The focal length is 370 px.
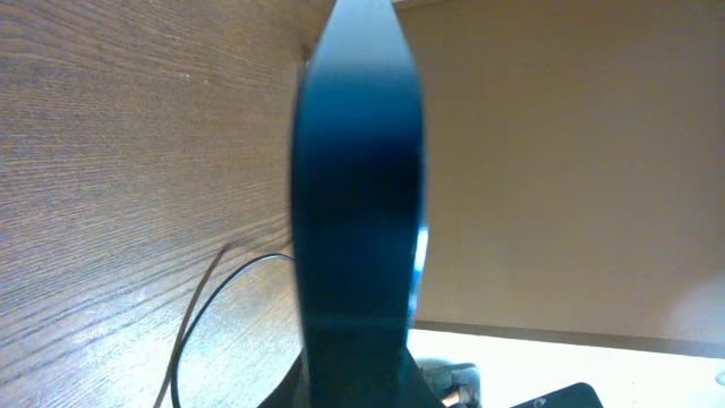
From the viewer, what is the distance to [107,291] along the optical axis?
0.748ft

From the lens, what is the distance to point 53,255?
200mm

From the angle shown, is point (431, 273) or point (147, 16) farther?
point (431, 273)

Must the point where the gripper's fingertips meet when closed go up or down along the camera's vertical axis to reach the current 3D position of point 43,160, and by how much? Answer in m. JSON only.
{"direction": "up", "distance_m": 0.058}

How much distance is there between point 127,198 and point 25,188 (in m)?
0.059

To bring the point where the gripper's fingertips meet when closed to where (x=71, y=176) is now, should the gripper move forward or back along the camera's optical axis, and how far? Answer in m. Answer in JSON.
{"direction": "forward", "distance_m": 0.117}

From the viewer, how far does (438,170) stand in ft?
2.805

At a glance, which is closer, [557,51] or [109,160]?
[109,160]

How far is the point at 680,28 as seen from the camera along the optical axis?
2.322 ft

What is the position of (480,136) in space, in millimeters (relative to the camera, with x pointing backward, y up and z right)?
(-825, 153, 263)

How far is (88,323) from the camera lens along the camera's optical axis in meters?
0.216

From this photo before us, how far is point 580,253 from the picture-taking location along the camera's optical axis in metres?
0.803

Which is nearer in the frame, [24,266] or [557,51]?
[24,266]

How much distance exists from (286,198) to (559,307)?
0.693 meters

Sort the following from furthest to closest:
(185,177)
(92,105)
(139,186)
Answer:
(185,177), (139,186), (92,105)

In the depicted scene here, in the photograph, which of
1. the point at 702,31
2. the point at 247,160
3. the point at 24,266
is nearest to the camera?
the point at 24,266

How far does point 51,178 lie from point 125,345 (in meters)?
0.113

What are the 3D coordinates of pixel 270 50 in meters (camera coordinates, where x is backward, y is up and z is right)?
(-0.443, 0.186, -0.113)

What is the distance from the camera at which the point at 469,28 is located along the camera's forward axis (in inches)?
31.84

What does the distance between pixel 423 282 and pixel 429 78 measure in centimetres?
47.9

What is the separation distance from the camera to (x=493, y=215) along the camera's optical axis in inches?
32.87

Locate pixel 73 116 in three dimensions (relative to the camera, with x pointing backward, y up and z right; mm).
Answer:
(-215, 52, -171)

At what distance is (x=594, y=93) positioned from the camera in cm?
75.8

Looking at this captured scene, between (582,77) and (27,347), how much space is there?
3.004 feet

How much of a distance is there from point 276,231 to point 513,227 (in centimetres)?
59.1

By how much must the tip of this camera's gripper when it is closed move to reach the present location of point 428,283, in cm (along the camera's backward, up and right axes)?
(-78.9, -15.6, 15.8)

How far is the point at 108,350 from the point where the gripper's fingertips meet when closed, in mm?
213
